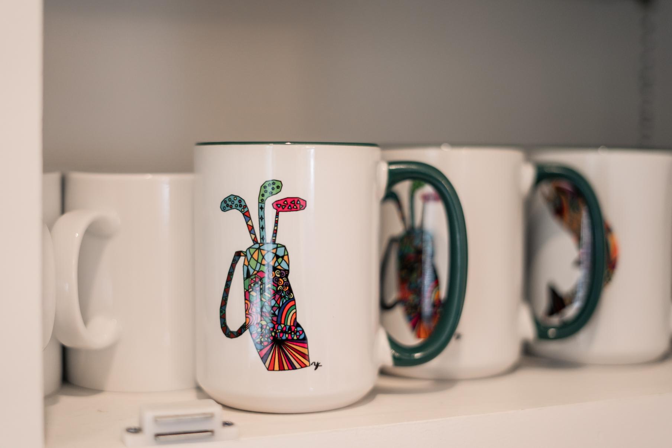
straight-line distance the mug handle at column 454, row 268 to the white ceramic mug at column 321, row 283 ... 7 cm
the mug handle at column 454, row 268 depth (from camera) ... 50 cm
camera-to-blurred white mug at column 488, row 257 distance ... 53 cm
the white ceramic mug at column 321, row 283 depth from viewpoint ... 46 cm
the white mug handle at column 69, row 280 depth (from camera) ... 47 cm
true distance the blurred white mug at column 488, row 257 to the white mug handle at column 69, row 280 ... 20 cm
